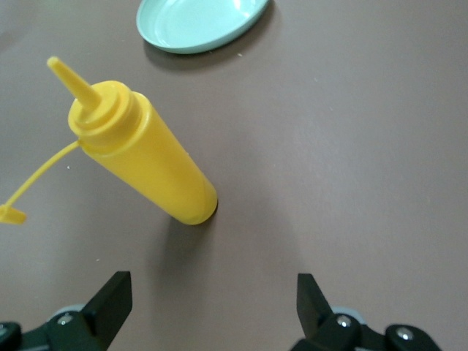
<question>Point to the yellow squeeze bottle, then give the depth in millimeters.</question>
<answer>x=151, y=162, 170 millimeters</answer>
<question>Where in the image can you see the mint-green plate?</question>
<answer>x=197, y=22</answer>
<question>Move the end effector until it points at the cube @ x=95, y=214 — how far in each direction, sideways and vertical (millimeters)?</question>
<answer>not found</answer>
